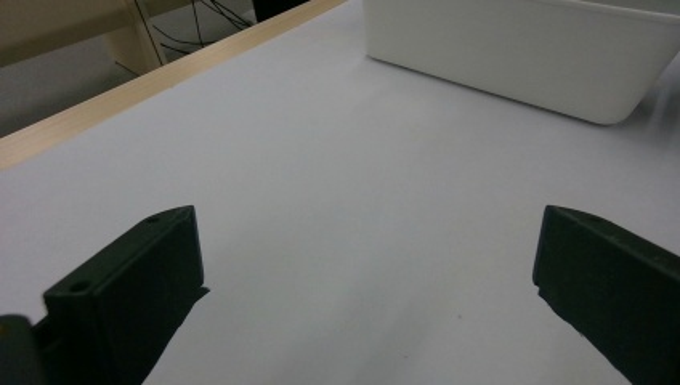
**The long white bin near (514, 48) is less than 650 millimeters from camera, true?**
Yep

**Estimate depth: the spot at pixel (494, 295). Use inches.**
It's roughly 8.1 inches from the lens.

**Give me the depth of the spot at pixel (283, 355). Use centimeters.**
Maybe 18.4 centimeters.

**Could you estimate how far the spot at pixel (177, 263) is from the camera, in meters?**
The depth is 0.078 meters.

